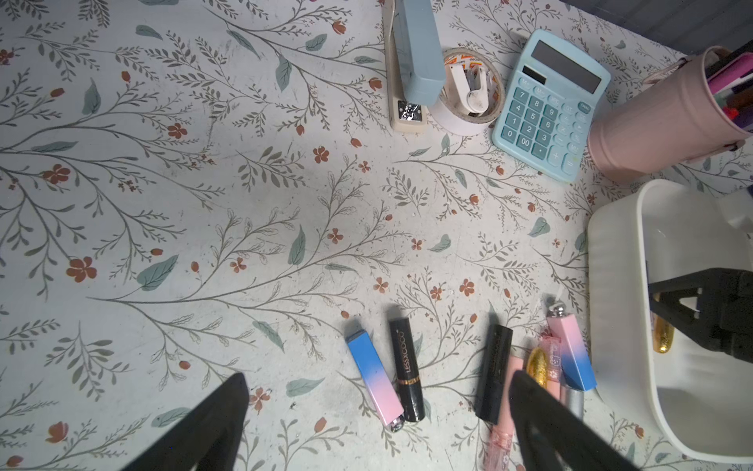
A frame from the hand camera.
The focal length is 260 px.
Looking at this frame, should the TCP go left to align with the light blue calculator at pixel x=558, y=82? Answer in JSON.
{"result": false}
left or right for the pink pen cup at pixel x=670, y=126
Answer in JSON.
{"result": "right"}
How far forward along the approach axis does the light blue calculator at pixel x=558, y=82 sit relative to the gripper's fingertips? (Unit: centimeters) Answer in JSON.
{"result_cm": 31.1}
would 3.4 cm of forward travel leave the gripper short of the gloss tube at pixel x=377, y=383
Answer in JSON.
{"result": true}
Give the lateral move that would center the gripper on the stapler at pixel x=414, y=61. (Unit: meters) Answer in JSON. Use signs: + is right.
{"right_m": 0.034}
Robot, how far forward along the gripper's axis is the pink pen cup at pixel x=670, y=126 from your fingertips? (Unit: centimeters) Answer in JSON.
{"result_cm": 23.4}
